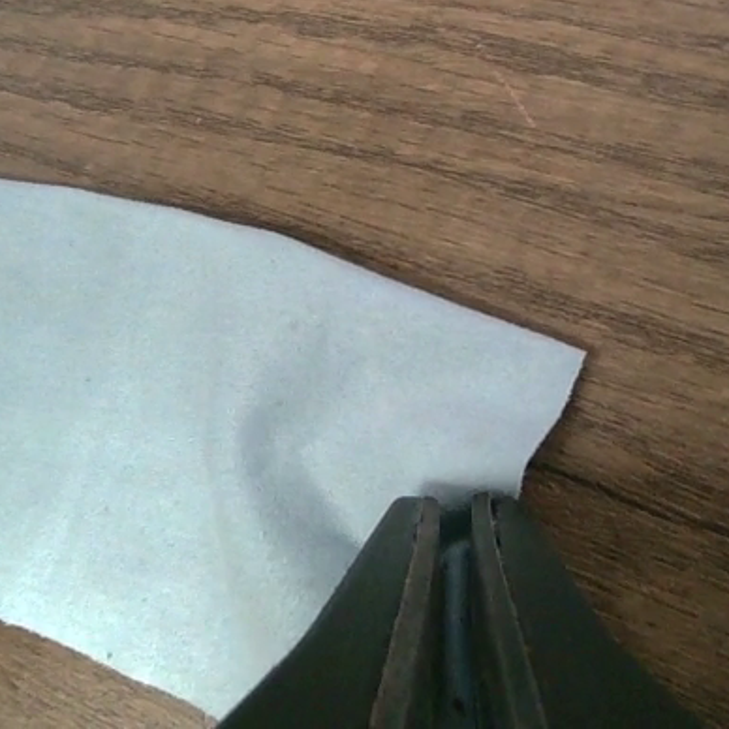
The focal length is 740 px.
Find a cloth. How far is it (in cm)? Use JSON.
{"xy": [134, 419], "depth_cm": 11.7}
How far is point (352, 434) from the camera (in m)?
0.107
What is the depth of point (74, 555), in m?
0.114
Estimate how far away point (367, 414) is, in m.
0.107
